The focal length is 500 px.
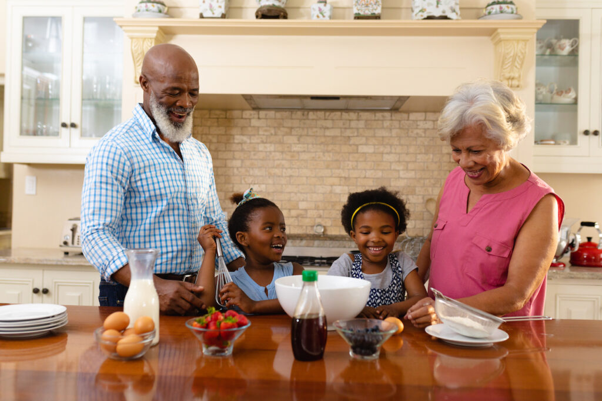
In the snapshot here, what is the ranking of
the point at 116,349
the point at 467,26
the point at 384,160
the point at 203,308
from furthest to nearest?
1. the point at 384,160
2. the point at 467,26
3. the point at 203,308
4. the point at 116,349

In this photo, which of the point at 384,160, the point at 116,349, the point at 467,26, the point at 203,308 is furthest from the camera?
the point at 384,160

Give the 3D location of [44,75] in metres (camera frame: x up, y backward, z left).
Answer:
(0.87, -3.46, 1.78)

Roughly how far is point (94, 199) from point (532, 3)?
9.42ft

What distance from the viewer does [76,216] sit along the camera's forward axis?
3.73 m

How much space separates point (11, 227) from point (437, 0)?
3.92 meters

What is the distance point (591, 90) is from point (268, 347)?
10.1ft

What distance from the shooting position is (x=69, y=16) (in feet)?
11.2

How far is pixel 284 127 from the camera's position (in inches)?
147

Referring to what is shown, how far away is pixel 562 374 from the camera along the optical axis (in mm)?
1012

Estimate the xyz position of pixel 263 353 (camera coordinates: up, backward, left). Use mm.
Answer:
(-340, -1106, 84)

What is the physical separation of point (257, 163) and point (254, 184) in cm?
16

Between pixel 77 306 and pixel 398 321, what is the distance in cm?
100

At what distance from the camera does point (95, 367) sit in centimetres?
100

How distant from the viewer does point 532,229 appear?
4.77 feet

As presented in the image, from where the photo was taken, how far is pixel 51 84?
346cm

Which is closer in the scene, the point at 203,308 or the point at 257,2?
the point at 203,308

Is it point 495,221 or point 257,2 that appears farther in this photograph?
point 257,2

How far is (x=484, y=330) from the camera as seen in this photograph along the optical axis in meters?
1.17

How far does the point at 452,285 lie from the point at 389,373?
0.70m

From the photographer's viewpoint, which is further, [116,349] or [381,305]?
[381,305]

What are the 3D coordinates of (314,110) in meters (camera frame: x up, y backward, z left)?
(0.68, -3.72, -0.10)

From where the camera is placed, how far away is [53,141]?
3.43 metres
